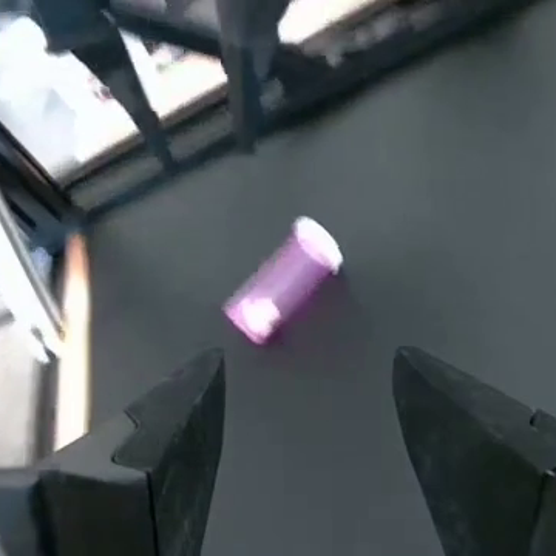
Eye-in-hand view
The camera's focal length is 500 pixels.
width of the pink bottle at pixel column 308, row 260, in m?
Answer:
0.028 m.
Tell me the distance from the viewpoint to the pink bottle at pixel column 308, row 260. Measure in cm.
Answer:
25.1 cm.
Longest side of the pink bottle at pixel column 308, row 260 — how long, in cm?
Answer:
6.6 cm.
